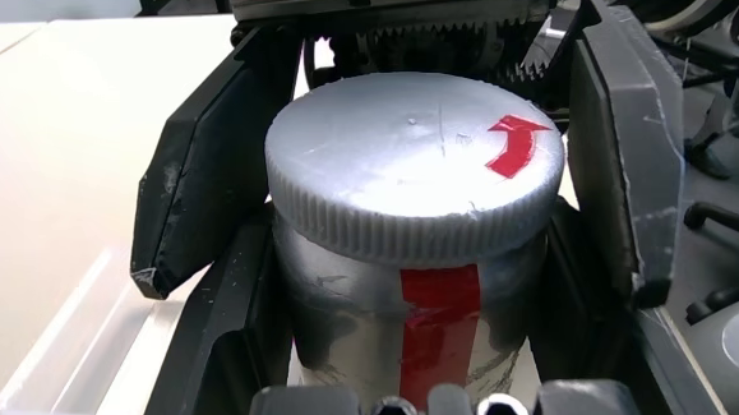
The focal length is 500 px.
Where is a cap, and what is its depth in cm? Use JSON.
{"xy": [400, 169], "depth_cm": 8.8}
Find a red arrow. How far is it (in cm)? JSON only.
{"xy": [516, 156], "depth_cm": 9.1}
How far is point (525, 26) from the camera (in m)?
0.13
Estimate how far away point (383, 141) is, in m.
0.10
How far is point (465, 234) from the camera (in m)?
0.08
